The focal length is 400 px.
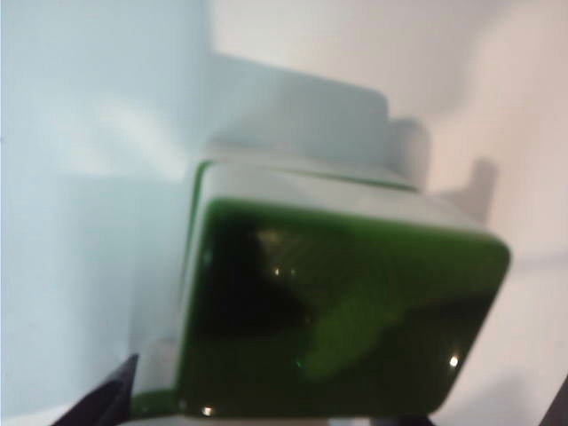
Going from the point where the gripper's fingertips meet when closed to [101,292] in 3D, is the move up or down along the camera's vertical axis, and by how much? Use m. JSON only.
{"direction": "up", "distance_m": 0.020}

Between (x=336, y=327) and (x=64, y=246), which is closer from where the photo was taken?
(x=336, y=327)

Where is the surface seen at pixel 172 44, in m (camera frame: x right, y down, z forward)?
(-0.022, -0.031, 0.075)

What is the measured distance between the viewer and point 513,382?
5.35 inches

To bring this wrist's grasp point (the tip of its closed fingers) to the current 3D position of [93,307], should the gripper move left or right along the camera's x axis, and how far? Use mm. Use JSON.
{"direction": "left", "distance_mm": 36}

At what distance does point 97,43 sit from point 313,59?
4.0 centimetres

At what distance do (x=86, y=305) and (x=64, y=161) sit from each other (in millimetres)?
34

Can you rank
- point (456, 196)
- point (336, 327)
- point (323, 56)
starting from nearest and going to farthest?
1. point (336, 327)
2. point (323, 56)
3. point (456, 196)

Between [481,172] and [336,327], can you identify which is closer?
[336,327]

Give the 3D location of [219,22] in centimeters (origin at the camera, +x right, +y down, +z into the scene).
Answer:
(-1.3, -3.6, 7.5)

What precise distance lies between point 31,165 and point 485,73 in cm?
9.6

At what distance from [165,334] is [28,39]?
69 mm

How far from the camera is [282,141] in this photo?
3.40 inches

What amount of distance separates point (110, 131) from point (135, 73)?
0.041 ft

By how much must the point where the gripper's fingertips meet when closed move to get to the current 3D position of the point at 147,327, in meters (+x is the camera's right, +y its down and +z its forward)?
(-0.026, -0.010, 0.004)

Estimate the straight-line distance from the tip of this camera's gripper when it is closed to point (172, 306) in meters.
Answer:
0.025

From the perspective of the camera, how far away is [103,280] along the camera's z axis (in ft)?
0.300

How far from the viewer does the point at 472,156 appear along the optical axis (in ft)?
0.320

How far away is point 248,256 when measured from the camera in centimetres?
4.8

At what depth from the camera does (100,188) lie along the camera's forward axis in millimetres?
83

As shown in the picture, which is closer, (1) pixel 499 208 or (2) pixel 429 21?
(2) pixel 429 21

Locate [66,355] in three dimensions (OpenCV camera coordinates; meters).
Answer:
(-0.054, 0.034, 0.097)

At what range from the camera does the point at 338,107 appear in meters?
0.086

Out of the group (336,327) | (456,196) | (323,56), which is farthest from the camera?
(456,196)

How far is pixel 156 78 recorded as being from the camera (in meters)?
0.077

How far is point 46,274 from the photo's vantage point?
8.8 cm

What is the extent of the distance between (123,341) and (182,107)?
0.059m
